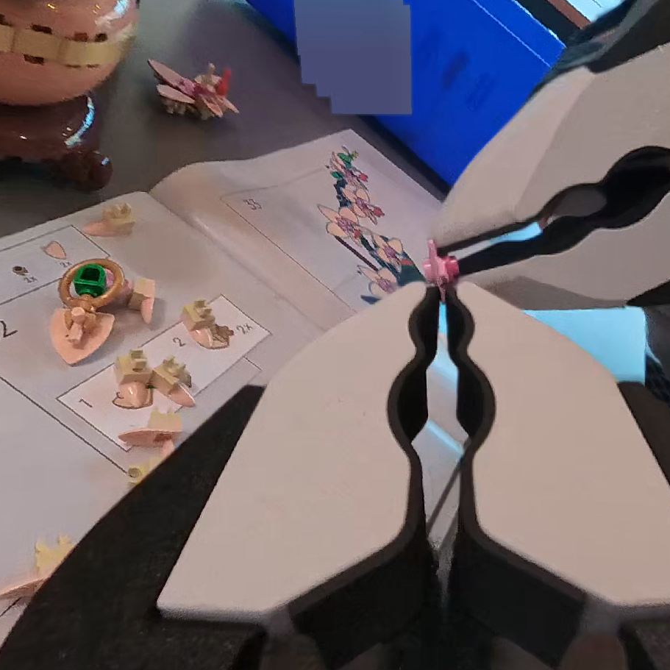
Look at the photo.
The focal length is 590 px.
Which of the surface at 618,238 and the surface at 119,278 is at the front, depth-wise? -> the surface at 618,238
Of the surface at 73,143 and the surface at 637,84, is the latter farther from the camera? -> no
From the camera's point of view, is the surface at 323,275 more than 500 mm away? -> no
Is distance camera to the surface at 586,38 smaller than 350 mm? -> yes
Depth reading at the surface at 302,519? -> 76 mm
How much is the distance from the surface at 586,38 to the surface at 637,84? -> 40 mm
